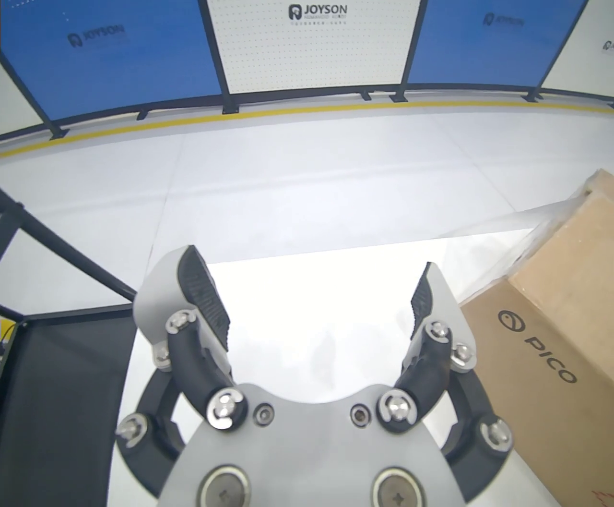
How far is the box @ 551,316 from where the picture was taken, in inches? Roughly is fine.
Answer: 5 in
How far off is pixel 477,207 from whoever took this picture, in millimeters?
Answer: 1341 mm
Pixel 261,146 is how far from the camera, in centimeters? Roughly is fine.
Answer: 164 cm
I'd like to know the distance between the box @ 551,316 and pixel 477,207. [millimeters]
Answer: 1492 mm
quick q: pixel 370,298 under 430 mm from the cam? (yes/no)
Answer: Yes
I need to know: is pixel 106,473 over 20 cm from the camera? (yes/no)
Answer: Yes
